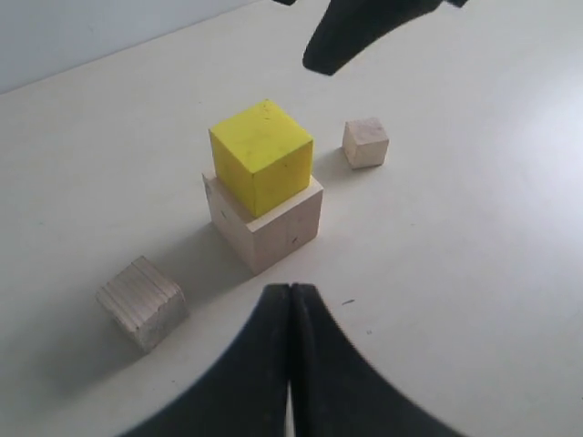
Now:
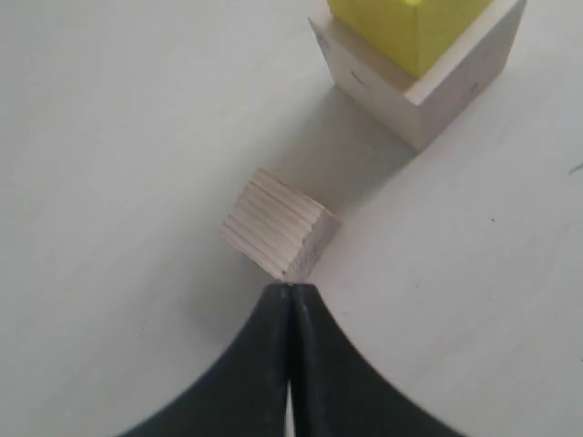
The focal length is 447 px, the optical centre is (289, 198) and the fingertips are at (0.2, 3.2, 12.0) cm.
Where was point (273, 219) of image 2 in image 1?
[140, 290]
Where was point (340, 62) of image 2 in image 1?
[216, 204]
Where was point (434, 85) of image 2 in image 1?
[265, 223]
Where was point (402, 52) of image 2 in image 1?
[248, 199]
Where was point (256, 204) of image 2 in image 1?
[131, 278]
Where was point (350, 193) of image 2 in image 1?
[202, 294]
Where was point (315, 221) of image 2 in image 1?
[171, 296]
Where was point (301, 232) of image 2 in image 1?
[159, 302]
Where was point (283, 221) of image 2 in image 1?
[148, 292]
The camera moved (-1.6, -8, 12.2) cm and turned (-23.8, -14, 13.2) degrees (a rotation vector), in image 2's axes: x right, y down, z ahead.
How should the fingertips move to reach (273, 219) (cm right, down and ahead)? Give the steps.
Match in image 1: (140, 290)
Lens distortion: small
With the camera's turn undone = (140, 290) rotated by (23.8, 14, -13.2) degrees = (258, 120)
Shift in y = 120 - 219 = -99 px
Pixels from centre = 120 - 198 = -78 px
Depth = (focal length * move down - pixels from centre * move ahead) / shift = (447 * (-8) - (-78) * 12.2) / (-99) = (-3576 - (-951.6)) / (-99) = -2624.4 / (-99) = 26.5 cm
Right of the camera = (x - centre x) * depth / focal length = (273 - 289) * 26.5 / 447 = -0.9 cm
Down from the camera = (y - centre y) * depth / focal length = (219 - 198) * 26.5 / 447 = 1.2 cm
Offset = (right, down, depth) - fingertips = (-0.9, 1.2, 26.5) - (0.2, 3.2, 12.0) = (-1.1, -2.0, 14.5) cm
Between the fingers? no
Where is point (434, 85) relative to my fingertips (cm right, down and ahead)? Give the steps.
Match in image 1: (265, 223)
Lens distortion: small
With the camera's turn undone = (265, 223) rotated by (23.8, 14, -13.2) degrees = (362, 21)
Shift in x = 362 - 434 = -72 px
Pixels from centre = 362 - 289 = 73 px
Depth = (focal length * move right - pixels from centre * move ahead) / shift = (447 * (-1.6) - 73 * 12.2) / (-72) = (-715.2 - 890.6) / (-72) = -1605.8 / (-72) = 22.3 cm
Right of the camera = (x - centre x) * depth / focal length = (434 - 289) * 22.3 / 447 = 7.2 cm
Down from the camera = (y - centre y) * depth / focal length = (85 - 198) * 22.3 / 447 = -5.6 cm
Offset = (right, down, depth) - fingertips = (7.2, -5.6, 22.3) - (0.2, 3.2, 12.0) = (7.0, -8.8, 10.3) cm
Between the fingers? no
